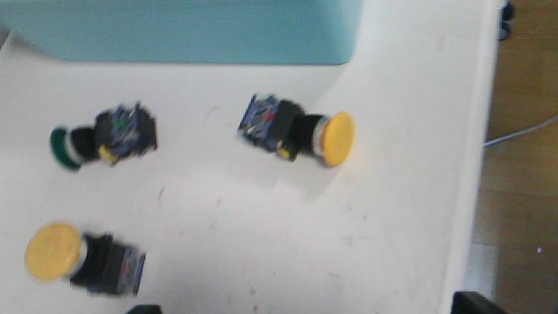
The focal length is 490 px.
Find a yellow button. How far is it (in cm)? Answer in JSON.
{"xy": [52, 255], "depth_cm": 29.6}
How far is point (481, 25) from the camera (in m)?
0.358
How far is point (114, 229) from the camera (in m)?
0.379
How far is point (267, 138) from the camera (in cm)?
34.0
